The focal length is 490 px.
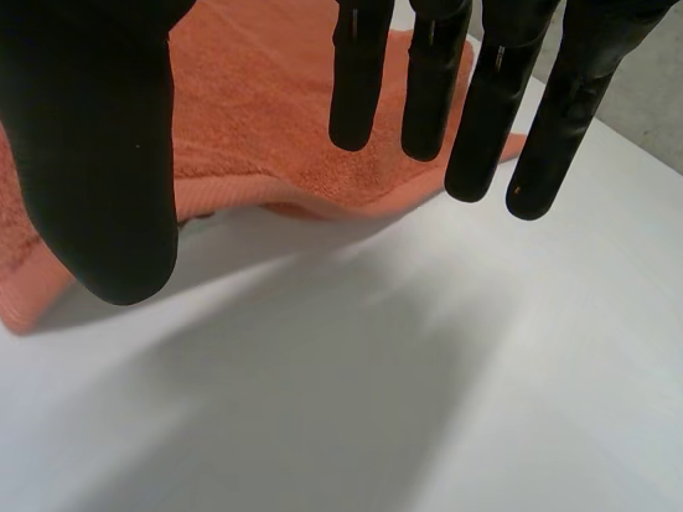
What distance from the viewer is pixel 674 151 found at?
1.943ft

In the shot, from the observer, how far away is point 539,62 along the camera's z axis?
64.2 centimetres

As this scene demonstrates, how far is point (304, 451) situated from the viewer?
0.498 ft

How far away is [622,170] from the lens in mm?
527

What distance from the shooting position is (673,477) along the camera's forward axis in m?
0.194

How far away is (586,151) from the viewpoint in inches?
20.79

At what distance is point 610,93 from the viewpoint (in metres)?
0.610

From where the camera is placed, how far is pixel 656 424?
21.2 centimetres

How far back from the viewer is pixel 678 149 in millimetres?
589
